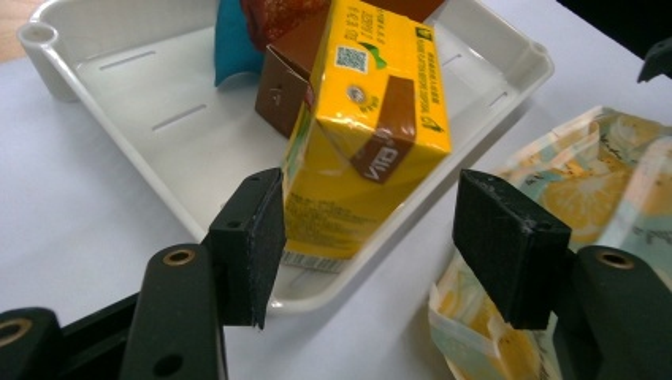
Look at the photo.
(1) Quick check: how far is the point at (595, 206) from the point at (113, 197)?
A) 14.8 centimetres
B) 22.6 centimetres
Solution: B)
(2) How far into the scene is the point at (669, 110), counting from the camera?
A) 38.2 centimetres
B) 76.0 centimetres
Solution: A)
(3) distance from camera to the cloth bag at (610, 190)?
A) 30.2 centimetres
B) 14.4 centimetres
Solution: B)
(4) What is the depth value of the carton at (365, 125)?
A) 29.3 centimetres
B) 9.3 centimetres
C) 16.5 centimetres
Solution: B)
(5) What's the z-distance of the point at (206, 32) from the camera?
A) 24.8 centimetres
B) 11.3 centimetres
C) 5.1 centimetres
D) 2.3 centimetres
Solution: A)
(6) Find the distance between the point at (595, 206) and the camera.
A) 7.6 centimetres
B) 14.6 centimetres
C) 28.3 centimetres
D) 54.6 centimetres
Solution: B)
